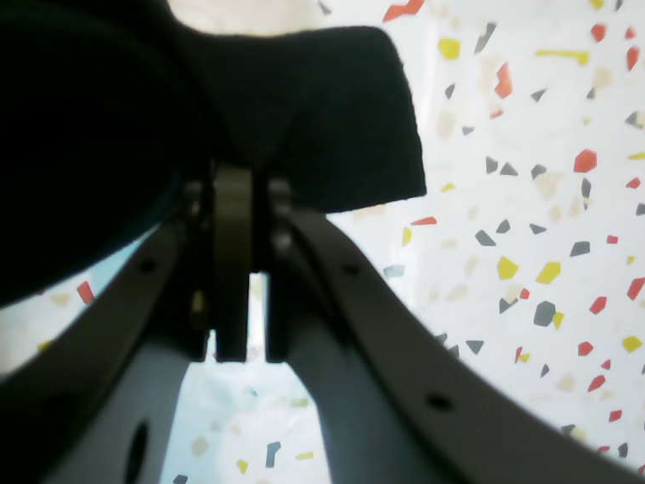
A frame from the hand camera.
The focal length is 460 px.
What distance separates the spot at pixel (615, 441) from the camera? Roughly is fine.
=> 12 in from the camera.
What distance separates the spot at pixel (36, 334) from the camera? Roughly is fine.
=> 7 in from the camera.
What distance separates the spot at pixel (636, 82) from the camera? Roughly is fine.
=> 10 in from the camera.
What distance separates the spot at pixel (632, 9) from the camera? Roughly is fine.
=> 10 in from the camera.
